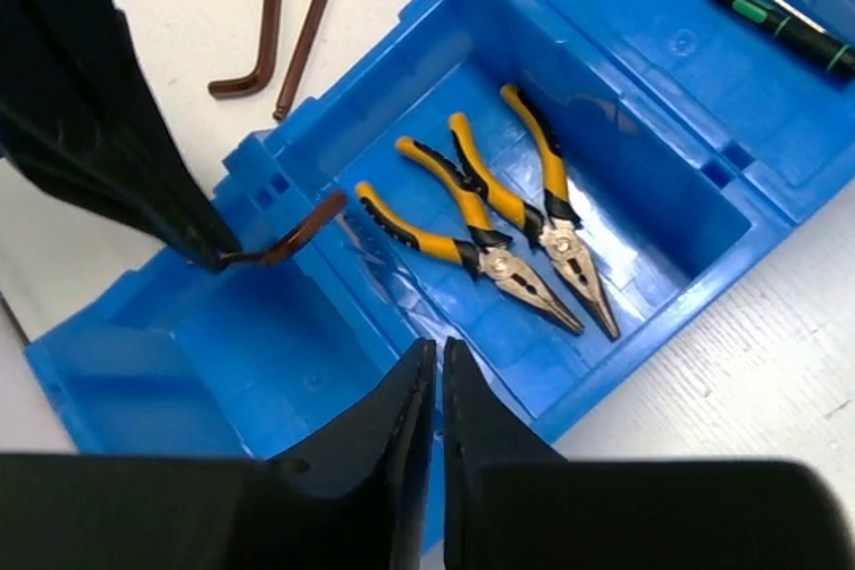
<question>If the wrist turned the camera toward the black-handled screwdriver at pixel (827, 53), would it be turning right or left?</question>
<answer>Right.</answer>
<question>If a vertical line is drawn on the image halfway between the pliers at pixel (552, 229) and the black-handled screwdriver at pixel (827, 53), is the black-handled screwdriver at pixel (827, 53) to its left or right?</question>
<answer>Right.</answer>
